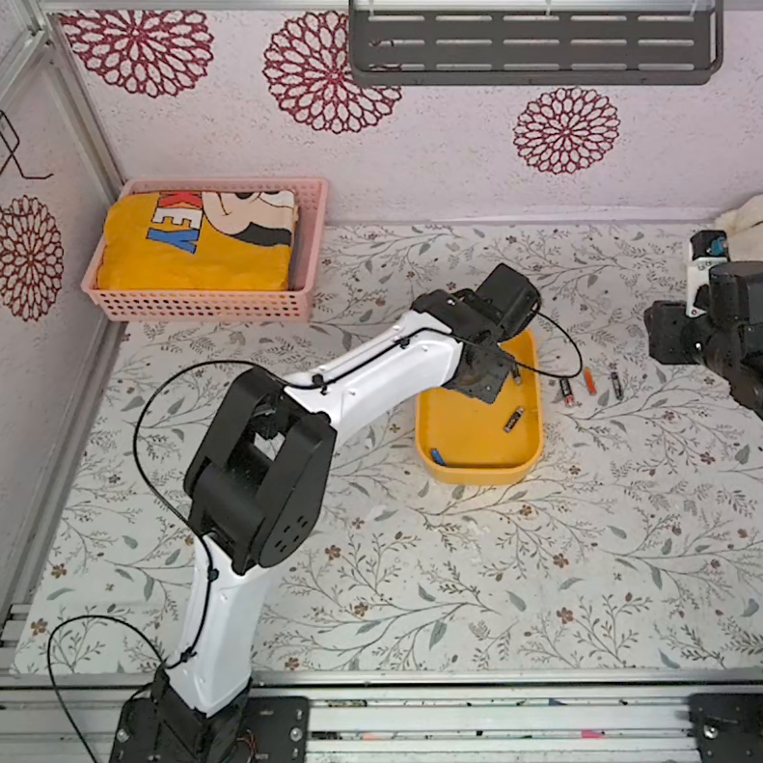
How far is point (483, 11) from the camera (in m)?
0.95
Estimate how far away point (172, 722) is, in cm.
65.4
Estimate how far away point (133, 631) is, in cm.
70.7
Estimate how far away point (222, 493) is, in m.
0.54
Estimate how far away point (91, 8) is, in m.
0.98
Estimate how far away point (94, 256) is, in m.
1.09
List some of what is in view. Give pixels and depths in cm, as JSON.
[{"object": "yellow folded cartoon shirt", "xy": [243, 239], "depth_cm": 112.8}, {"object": "pink plastic basket", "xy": [168, 248], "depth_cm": 109.2}]
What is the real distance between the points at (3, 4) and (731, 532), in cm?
114.7
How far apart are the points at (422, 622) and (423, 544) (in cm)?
9.1
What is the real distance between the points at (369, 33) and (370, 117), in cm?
19.1
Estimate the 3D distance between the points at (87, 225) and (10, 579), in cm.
50.7
